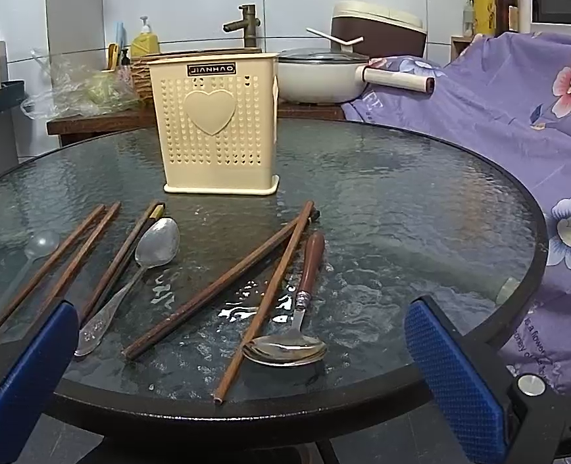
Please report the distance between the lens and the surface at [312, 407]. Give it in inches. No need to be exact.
8 in or so.
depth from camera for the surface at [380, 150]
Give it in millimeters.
It's about 638 mm away.
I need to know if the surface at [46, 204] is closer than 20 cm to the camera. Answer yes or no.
No.
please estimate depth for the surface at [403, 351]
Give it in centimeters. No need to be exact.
The depth is 24 cm.
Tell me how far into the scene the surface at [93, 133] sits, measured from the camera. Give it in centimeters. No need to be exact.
98 cm.
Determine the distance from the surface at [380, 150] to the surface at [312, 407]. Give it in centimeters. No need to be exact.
That's roughly 51 cm.
